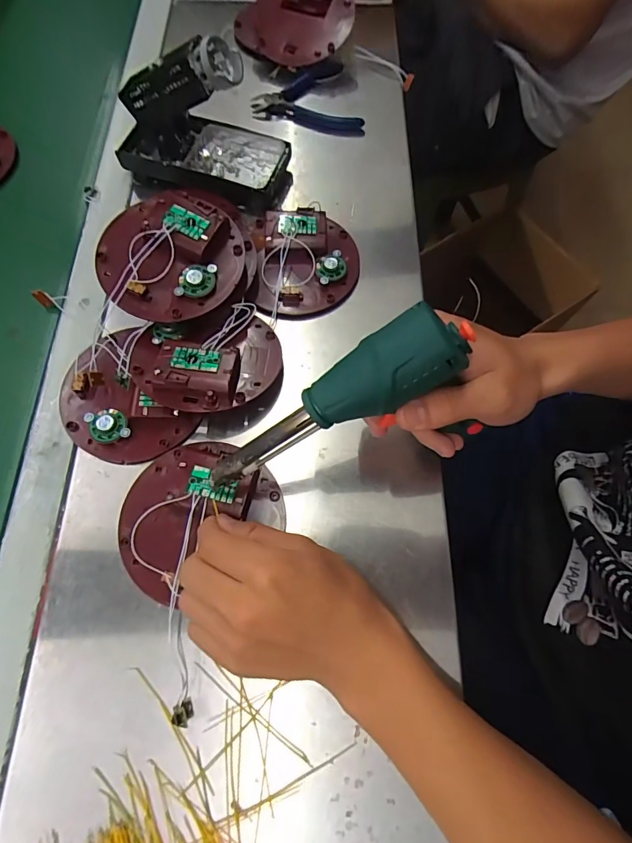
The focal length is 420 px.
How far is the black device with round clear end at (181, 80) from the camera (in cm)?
38.1
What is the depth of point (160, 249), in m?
0.340
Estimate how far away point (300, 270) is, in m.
0.384
